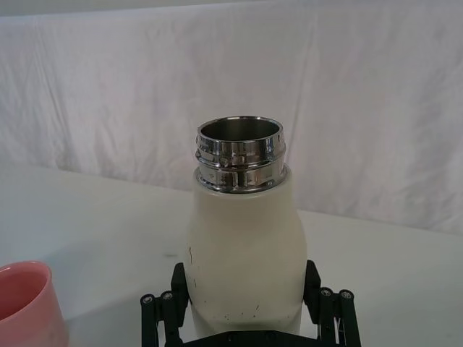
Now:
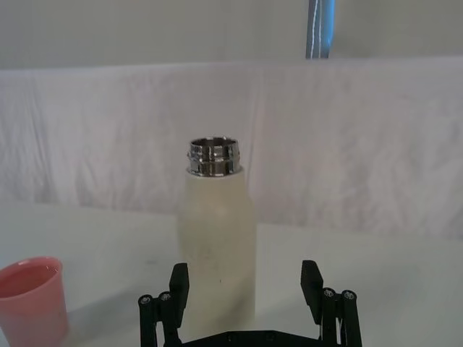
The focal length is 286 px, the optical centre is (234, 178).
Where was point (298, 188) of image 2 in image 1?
[351, 169]
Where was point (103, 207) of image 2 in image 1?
[124, 175]
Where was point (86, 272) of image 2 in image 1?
[96, 263]
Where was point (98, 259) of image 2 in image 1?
[110, 246]
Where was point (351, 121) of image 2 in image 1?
[436, 85]
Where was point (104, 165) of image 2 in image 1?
[124, 129]
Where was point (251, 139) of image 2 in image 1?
[296, 105]
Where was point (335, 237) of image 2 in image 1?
[396, 237]
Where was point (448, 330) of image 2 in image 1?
out of view
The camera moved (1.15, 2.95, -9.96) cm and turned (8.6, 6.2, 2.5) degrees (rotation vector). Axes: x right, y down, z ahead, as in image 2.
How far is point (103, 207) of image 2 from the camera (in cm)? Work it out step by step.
Match in image 1: (124, 175)
Lens distortion: small
Without the rotation = (124, 175) rotated by (-8.6, -6.2, -2.5) degrees = (86, 225)
Shift in y = 225 - 207 = 18 px
Pixels from centre = 225 - 178 = 47 px
Depth = (focal length * move down - pixels from centre * move ahead) / shift = (286 * 2.95 - 47 * (-9.96)) / 18 = (843.7 - (-468.12)) / 18 = 1311.82 / 18 = 72.9 cm
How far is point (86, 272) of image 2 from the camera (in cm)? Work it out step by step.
Match in image 1: (96, 263)
Lens distortion: small
Without the rotation = (96, 263) rotated by (-8.6, -6.2, -2.5) degrees = (51, 327)
Shift in y = 327 - 272 = 55 px
Pixels from centre = 327 - 178 = 149 px
Depth = (focal length * move down - pixels from centre * move ahead) / shift = (286 * 2.95 - 149 * (-9.96)) / 55 = (843.7 - (-1484.04)) / 55 = 2327.74 / 55 = 42.3 cm
